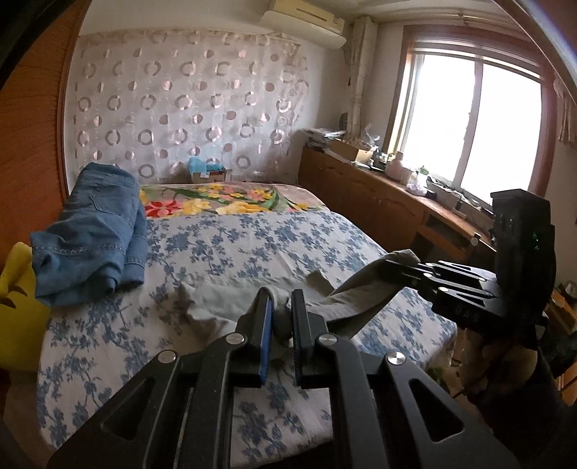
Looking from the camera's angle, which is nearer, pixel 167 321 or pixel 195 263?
pixel 167 321

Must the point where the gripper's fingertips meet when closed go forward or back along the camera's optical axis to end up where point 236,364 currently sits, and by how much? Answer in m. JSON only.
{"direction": "back", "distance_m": 0.065}

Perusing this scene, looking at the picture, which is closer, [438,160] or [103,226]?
[103,226]

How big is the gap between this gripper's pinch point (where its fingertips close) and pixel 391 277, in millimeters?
90

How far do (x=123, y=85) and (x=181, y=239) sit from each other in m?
1.802

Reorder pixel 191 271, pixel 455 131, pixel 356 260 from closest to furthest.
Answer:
pixel 191 271 < pixel 356 260 < pixel 455 131

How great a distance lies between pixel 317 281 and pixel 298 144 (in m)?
2.032

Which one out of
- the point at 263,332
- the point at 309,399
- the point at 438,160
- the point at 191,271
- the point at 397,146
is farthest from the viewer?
the point at 397,146

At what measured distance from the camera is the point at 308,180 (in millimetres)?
2125

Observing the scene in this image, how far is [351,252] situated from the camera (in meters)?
0.454

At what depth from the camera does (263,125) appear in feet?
5.995

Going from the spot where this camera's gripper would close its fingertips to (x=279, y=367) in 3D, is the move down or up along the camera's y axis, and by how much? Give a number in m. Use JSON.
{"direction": "down", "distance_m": 0.102}

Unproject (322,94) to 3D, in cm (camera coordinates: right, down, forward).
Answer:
(40.4, -150.1, 186.4)

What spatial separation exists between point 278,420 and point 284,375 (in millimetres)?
55

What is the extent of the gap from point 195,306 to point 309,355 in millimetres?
212

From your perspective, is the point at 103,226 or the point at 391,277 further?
the point at 103,226

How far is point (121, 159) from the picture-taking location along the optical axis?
1437mm

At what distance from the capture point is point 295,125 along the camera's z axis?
195.2 cm

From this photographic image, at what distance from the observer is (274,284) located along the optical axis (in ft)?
1.052

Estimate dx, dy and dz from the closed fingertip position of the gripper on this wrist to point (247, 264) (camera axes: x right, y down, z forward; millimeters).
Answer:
(-58, 0, 232)

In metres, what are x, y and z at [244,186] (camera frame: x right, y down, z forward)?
(-0.239, -0.355, 1.356)

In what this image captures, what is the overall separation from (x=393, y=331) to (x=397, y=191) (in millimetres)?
1291

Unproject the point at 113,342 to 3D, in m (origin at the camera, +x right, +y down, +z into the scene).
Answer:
(-0.199, 0.116, 0.186)

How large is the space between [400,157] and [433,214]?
0.631 metres

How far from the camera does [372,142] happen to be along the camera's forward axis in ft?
5.706

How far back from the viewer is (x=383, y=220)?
4.829 ft

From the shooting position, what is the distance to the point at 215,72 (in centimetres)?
139.3
